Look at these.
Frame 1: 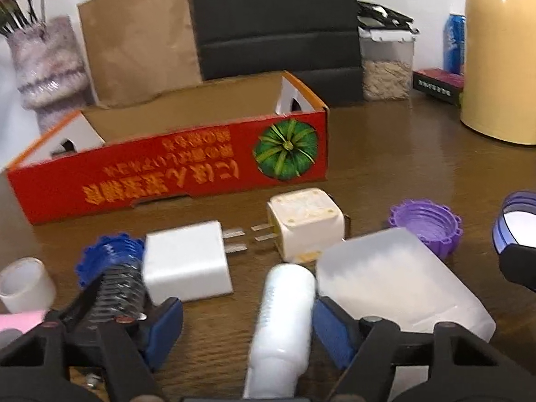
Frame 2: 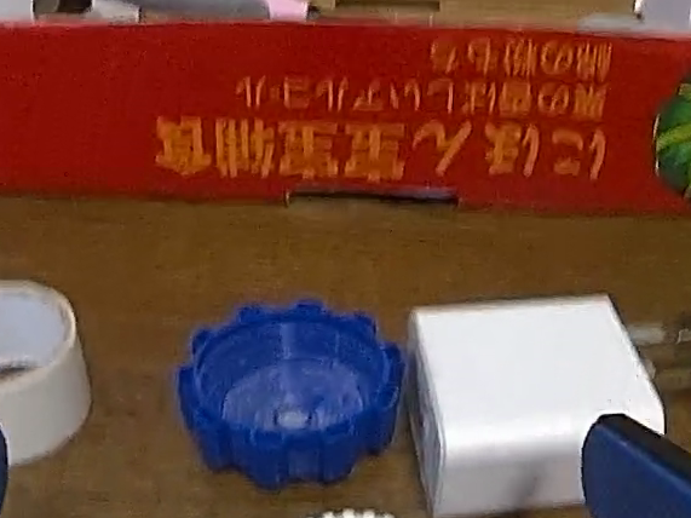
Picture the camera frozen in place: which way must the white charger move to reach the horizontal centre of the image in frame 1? right
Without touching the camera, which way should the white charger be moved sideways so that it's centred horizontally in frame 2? left
